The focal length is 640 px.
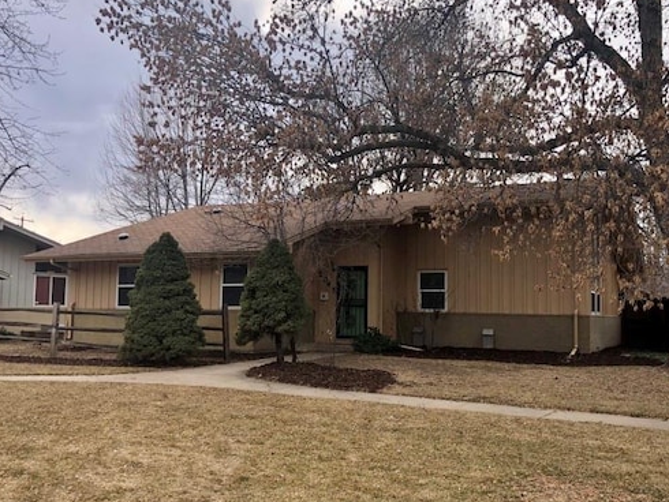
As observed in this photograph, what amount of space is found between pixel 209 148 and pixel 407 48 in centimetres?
434

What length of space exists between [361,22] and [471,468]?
9.48m

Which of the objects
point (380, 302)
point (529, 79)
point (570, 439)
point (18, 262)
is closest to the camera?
point (570, 439)

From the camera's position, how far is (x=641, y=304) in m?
18.8

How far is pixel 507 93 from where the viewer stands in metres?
10.8

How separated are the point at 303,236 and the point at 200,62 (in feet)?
16.8

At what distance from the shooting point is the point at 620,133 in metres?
8.86

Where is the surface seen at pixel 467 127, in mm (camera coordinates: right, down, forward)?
(2123, -1968, 10174)

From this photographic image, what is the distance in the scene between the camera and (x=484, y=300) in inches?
642

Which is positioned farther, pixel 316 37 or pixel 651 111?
pixel 316 37

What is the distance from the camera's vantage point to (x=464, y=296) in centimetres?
1657

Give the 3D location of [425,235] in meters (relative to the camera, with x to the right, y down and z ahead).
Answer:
(2.46, -0.42, 17.26)

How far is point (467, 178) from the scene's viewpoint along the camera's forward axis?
1113cm

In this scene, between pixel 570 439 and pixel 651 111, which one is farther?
pixel 651 111

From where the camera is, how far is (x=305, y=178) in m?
12.0

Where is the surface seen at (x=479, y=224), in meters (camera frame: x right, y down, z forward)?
(3.75, -0.69, 16.38)

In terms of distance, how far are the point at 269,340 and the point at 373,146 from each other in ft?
21.2

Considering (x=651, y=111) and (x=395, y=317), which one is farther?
(x=395, y=317)

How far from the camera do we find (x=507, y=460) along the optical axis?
5827 mm

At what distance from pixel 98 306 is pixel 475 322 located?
1074 centimetres

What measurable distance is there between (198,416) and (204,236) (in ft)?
34.3

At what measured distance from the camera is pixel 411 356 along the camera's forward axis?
1490cm

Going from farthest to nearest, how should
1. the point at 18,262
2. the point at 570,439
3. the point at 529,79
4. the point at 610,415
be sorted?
the point at 18,262
the point at 529,79
the point at 610,415
the point at 570,439
